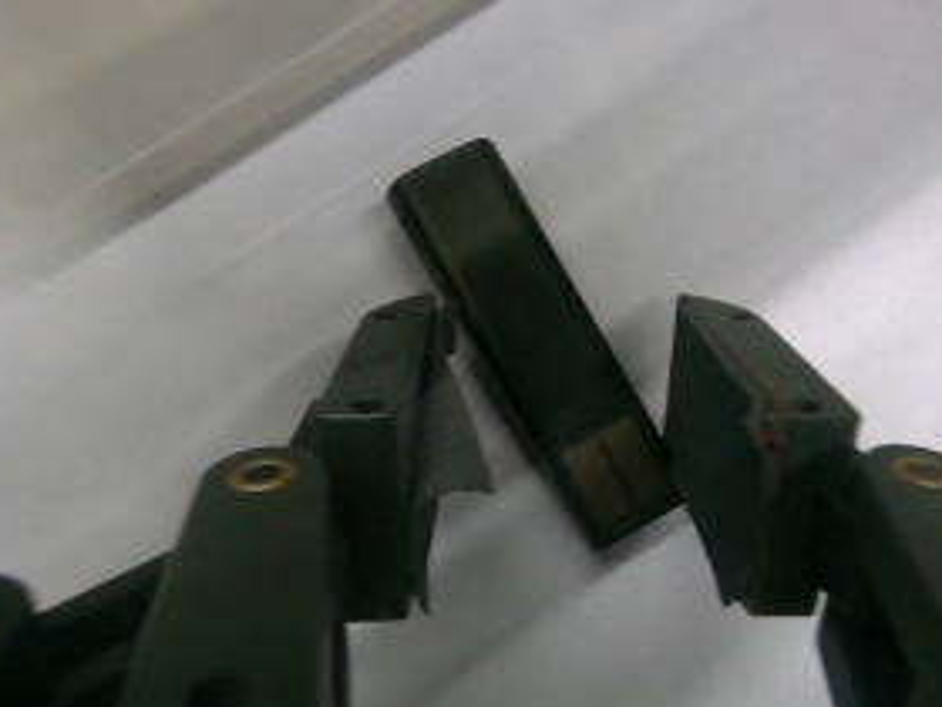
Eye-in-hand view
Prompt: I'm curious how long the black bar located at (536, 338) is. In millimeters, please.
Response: 61mm

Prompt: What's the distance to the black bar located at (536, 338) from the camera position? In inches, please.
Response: 4.1in

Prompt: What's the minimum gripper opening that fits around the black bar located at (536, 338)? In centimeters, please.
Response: 1.7cm

